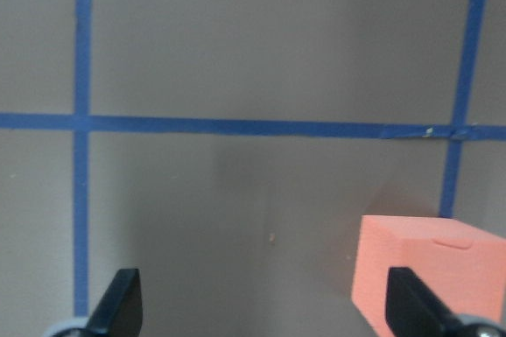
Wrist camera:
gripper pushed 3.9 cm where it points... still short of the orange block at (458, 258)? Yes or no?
Yes
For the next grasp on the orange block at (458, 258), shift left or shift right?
right
